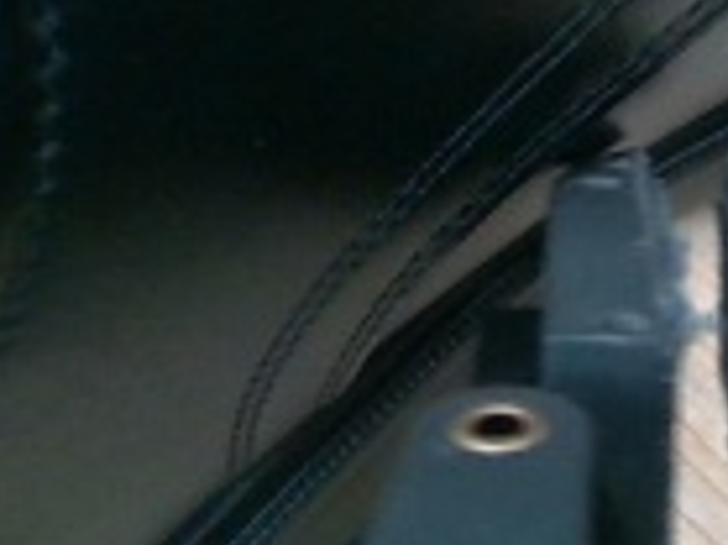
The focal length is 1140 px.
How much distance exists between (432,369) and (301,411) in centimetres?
1.3

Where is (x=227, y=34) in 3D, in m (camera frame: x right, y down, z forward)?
(-0.009, -0.016, 0.078)

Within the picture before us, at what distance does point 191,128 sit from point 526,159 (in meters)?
0.025

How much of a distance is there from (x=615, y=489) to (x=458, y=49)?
3.6cm

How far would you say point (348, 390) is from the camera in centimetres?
9.9

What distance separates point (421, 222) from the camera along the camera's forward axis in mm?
92

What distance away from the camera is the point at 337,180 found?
0.299 ft

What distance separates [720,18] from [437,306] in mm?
36

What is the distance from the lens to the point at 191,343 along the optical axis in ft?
0.315

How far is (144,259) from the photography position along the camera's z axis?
0.284 ft

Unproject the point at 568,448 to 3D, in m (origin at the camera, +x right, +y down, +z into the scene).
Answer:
(0.012, 0.010, 0.066)

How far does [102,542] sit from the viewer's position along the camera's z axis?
9.4 centimetres

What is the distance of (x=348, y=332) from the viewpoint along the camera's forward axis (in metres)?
0.095

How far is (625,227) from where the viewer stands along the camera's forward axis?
0.087m

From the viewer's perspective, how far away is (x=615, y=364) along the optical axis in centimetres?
7.4

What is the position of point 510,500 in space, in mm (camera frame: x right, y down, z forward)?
(8, 12, 62)
